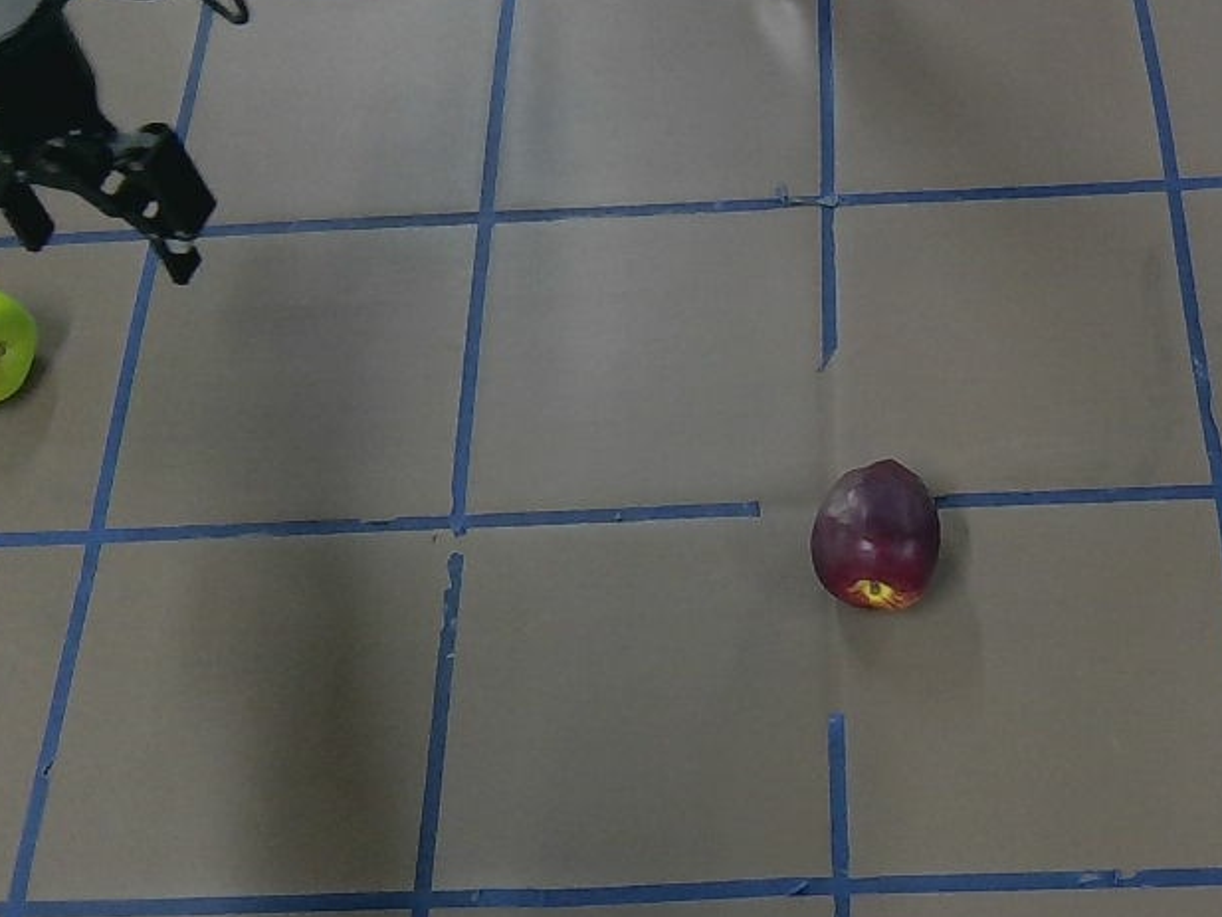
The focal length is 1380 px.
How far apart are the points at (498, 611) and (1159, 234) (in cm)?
51.2
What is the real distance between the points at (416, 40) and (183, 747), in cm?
56.4
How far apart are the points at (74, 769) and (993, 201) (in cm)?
70.3
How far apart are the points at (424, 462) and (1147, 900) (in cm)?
52.7
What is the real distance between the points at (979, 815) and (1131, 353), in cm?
32.9
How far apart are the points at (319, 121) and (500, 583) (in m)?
0.416
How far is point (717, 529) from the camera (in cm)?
87.9
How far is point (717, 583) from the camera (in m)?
0.867
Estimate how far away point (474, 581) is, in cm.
87.5
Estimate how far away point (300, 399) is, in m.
0.942
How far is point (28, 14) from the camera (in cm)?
63.0
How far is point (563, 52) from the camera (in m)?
1.050
